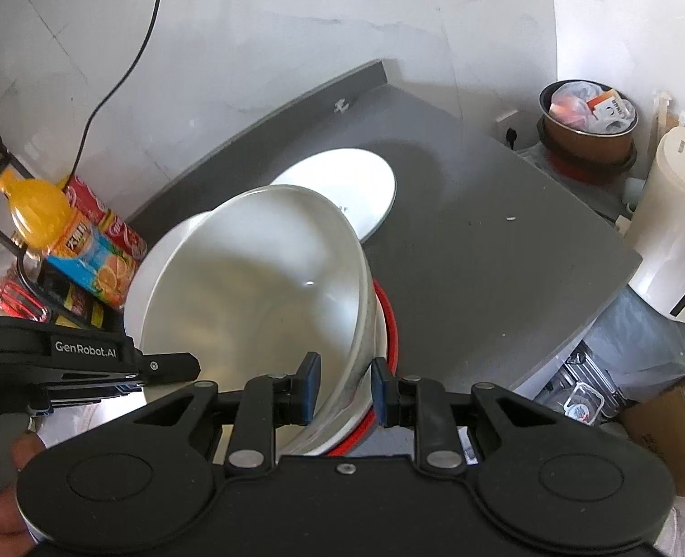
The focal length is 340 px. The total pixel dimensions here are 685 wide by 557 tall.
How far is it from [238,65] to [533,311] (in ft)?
1.691

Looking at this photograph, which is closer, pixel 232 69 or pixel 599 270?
pixel 599 270

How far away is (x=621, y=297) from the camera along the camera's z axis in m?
0.438

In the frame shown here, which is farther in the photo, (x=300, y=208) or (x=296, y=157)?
(x=296, y=157)

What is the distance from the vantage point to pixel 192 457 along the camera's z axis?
0.053 metres

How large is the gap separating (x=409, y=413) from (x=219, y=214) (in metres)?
0.153

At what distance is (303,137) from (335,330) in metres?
0.424

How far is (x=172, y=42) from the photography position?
0.354 metres

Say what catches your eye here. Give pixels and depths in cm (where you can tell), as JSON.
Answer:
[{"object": "bin", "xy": [585, 117], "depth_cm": 49.2}, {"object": "white appliance", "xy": [667, 235]}]

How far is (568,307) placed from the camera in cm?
23.9

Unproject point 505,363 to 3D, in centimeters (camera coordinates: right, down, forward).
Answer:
(12.9, 6.7, 23.8)

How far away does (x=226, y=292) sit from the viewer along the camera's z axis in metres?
0.206

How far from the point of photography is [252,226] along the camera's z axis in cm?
19.2

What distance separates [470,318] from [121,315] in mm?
490

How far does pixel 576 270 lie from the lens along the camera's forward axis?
0.251m

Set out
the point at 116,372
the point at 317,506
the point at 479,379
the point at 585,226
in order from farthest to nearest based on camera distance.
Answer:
1. the point at 585,226
2. the point at 479,379
3. the point at 116,372
4. the point at 317,506

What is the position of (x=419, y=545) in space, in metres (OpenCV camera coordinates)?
(0.011, 0.038, 0.036)

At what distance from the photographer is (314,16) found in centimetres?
41.4
